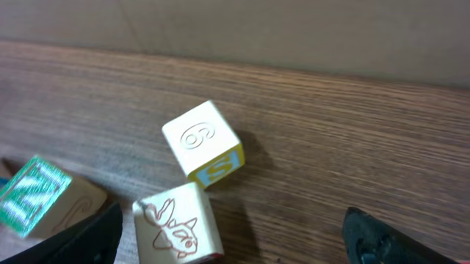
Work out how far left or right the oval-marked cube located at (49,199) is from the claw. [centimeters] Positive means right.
-8.6
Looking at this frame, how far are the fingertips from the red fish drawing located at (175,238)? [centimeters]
2.6
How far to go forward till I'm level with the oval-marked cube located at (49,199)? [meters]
0.015
